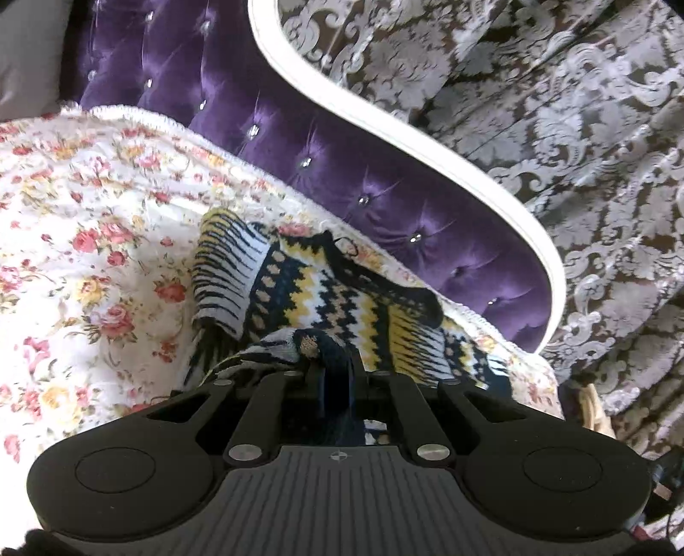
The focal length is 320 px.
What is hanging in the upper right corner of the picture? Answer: A patterned curtain
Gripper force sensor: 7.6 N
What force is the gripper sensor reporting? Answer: The gripper sensor is reporting a force of 7.6 N.
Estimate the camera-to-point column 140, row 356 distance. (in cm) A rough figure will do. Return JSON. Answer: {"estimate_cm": 17}
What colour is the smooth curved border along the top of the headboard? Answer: White
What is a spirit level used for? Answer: A spirit level is used to check whether a surface is perfectly horizontal or vertical.
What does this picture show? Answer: A black gripper is in front of a patterned garment lying on a flowery bed, with a padded headboard and ornate curtains behind it.
